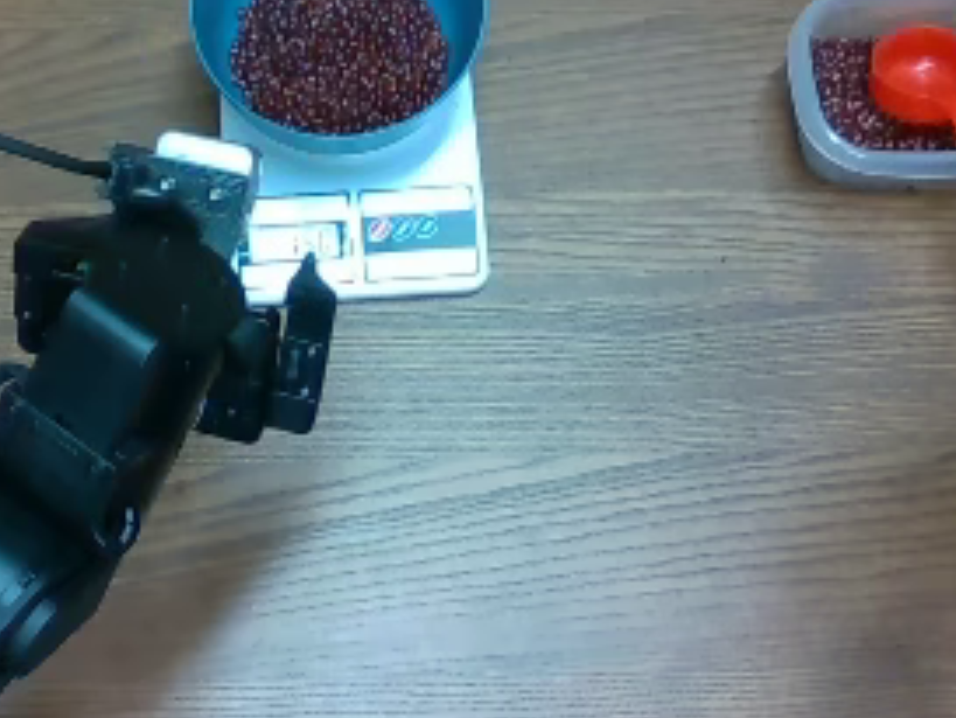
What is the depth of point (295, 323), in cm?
68.3
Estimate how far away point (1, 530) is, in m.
0.525
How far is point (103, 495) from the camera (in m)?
0.547
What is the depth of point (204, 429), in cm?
68.6
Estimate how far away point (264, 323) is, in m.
0.655
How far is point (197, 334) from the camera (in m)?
0.539
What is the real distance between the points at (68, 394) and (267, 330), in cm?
13.4
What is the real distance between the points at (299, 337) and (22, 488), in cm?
15.9
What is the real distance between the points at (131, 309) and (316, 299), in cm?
15.9
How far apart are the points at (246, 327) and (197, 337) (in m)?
0.118
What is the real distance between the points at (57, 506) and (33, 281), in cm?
16.0
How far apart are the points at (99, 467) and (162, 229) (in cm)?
8.9
